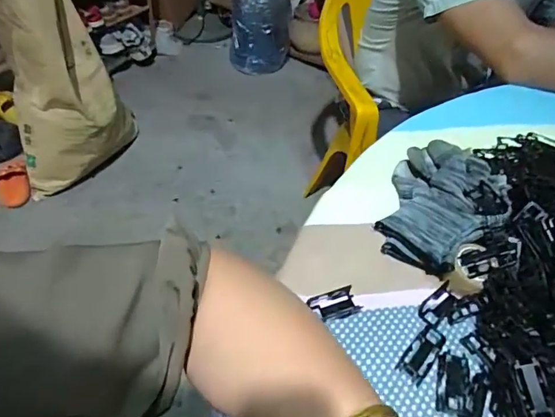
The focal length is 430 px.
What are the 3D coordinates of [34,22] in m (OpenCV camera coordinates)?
(-0.699, -0.538, 1.222)

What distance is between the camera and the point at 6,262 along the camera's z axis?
0.739 ft

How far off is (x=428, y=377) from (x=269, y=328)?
12.1cm

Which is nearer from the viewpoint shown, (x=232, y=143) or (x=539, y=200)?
(x=539, y=200)

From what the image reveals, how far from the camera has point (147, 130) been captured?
200.4cm

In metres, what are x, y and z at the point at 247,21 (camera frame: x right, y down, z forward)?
(-0.150, -0.957, 2.102)

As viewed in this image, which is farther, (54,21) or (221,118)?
(221,118)

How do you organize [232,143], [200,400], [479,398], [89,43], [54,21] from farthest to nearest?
[232,143]
[89,43]
[54,21]
[200,400]
[479,398]

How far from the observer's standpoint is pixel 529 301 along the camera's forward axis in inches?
12.26

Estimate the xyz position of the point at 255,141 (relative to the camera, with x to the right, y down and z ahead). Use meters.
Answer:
(-0.091, -0.295, 1.856)

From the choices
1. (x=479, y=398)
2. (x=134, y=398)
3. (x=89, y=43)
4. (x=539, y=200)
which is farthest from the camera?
(x=89, y=43)

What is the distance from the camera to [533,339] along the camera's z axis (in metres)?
0.30

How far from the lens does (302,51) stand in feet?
7.94

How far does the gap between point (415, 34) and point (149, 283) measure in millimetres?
823

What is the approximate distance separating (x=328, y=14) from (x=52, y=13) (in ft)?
2.65

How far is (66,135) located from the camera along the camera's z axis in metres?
1.41

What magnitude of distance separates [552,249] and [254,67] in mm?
2197

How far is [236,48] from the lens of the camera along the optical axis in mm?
2180

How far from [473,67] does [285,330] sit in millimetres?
852

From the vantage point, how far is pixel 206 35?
2.67 m

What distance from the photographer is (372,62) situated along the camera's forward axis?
1.02 metres

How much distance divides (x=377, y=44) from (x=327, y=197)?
690 millimetres

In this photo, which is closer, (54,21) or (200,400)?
(200,400)
